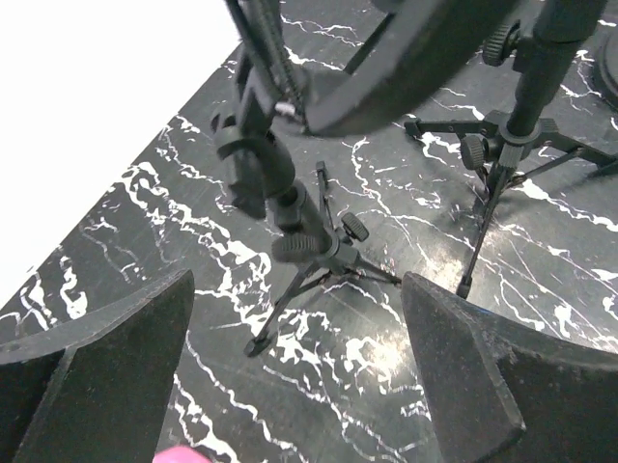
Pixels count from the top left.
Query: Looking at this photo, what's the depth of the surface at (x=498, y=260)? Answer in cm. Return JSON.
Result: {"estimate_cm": 29.0}
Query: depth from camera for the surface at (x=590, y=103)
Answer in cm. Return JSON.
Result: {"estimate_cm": 30.9}
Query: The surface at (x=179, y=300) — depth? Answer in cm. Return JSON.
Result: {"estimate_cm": 13.3}
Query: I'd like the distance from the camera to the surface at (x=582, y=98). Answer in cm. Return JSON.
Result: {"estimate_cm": 31.2}
